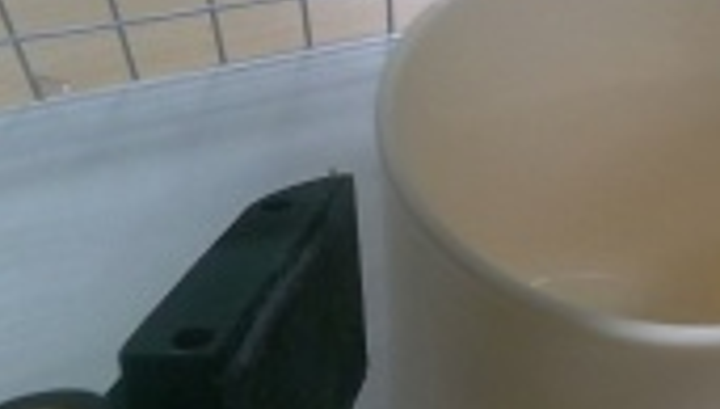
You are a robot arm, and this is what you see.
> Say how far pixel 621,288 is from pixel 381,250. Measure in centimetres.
approx. 6.1 centimetres
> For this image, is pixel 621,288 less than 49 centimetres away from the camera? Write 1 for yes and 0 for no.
1
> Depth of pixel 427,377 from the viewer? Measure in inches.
approx. 5.8 inches
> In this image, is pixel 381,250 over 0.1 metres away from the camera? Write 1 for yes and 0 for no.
1
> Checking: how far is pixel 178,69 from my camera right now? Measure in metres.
approx. 0.301 metres
